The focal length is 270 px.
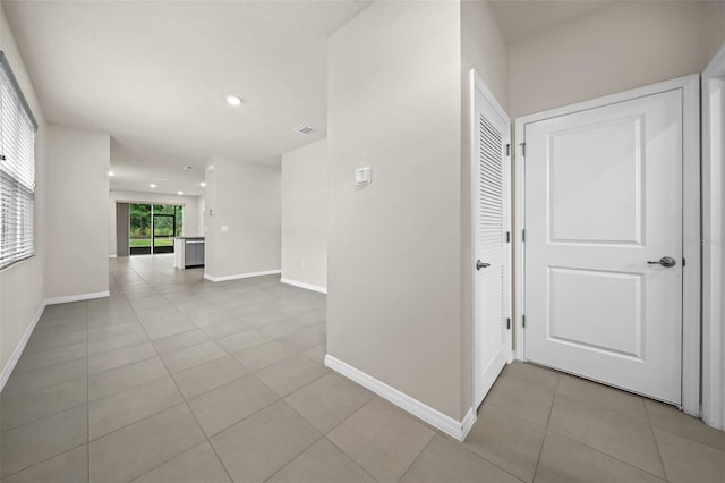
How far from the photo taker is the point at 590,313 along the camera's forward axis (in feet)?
6.44

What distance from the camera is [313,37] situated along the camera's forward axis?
2244 mm

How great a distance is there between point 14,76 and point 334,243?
2.98 m

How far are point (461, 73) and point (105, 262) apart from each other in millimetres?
5831

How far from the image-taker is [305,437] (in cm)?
145

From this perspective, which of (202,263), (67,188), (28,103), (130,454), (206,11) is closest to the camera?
(130,454)

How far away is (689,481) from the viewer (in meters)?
1.19

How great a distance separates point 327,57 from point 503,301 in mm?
2495

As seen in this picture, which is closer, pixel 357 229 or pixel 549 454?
pixel 549 454

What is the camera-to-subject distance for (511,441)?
142 cm

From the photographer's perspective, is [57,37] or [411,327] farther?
[57,37]

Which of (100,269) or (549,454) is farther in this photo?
(100,269)

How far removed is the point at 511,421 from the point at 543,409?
0.26 m

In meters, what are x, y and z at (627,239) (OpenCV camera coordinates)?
(1.78, -0.01, 1.83)

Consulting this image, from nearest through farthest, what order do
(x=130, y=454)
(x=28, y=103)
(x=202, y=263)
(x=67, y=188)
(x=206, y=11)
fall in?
(x=130, y=454)
(x=206, y=11)
(x=28, y=103)
(x=67, y=188)
(x=202, y=263)

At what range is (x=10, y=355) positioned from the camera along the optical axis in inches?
85.0

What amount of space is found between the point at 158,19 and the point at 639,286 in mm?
3920

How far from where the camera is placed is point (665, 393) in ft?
5.63

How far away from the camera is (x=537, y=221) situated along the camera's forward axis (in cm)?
215

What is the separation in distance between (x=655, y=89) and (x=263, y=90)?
3.37m

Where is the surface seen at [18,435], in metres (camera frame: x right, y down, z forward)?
(-1.81, 1.03, 1.43)

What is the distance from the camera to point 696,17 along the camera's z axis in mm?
1615

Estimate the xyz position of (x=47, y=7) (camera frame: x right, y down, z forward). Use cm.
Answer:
(-227, -168, 195)
